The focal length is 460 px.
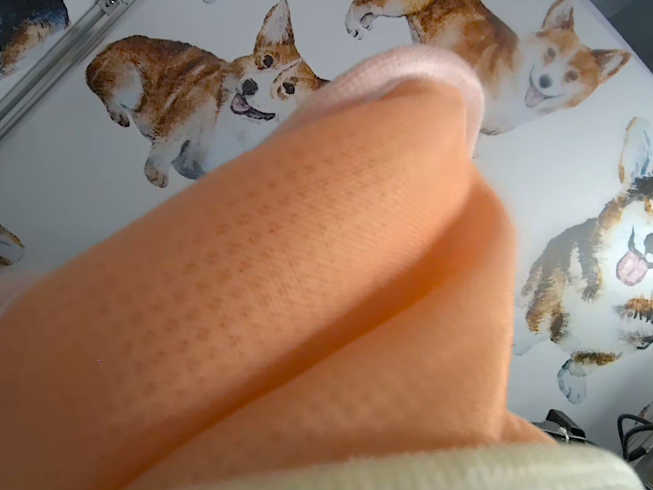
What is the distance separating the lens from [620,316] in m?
0.738

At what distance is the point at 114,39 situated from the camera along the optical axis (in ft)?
2.335

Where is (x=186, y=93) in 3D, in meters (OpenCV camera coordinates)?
(-0.225, -0.229, 0.717)

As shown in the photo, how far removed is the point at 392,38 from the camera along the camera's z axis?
0.722 metres

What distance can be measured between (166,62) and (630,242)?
779mm

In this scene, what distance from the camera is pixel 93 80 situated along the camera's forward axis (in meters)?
0.714

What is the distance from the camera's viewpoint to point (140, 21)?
2.333ft

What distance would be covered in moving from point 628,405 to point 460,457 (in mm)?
822

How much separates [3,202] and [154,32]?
0.351 meters

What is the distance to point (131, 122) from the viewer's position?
718mm

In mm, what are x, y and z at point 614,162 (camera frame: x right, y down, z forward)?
(452, -124, 731)

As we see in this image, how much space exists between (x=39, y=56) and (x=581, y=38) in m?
0.853

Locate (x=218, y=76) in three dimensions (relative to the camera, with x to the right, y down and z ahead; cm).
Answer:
(-17.4, -25.5, 71.7)

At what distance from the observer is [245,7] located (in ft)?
2.340

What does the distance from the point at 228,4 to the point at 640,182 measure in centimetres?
70.3

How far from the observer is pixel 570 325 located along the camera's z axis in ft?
2.429

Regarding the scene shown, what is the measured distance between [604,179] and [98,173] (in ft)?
2.627

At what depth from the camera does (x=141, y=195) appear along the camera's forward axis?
723mm
